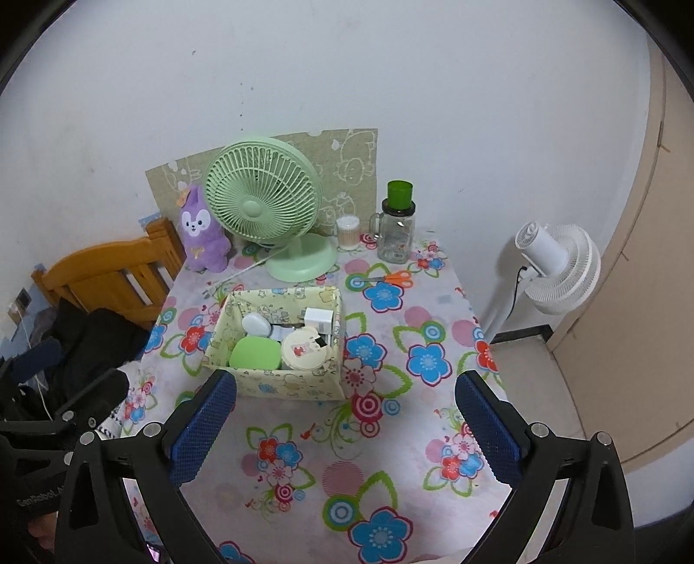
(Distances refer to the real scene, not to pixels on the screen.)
The distance from the spot at (396,318) to the spot at (402,400) is 16.7 centimetres.
Looking through the camera, the spot at (402,400) is about 39.3 centimetres away.
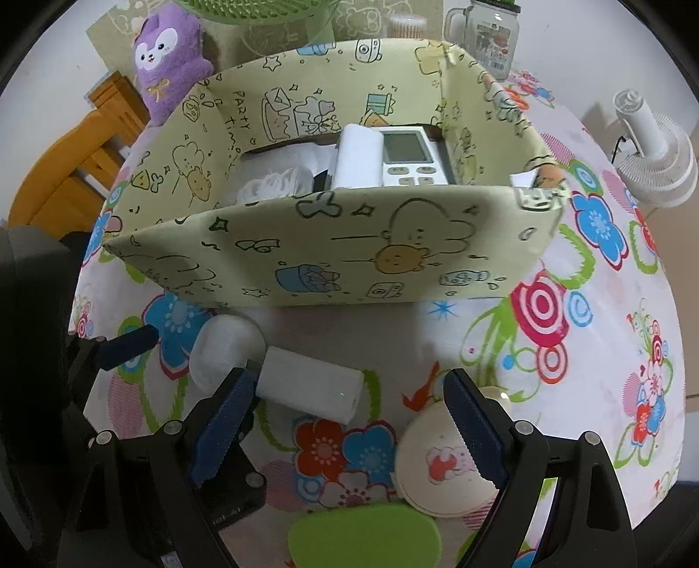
The distance from the spot at (158,408) to the spot at (393,98) is 29.4 centimetres.
Looking through the camera, the spot at (337,90) is about 15.3 centimetres away.
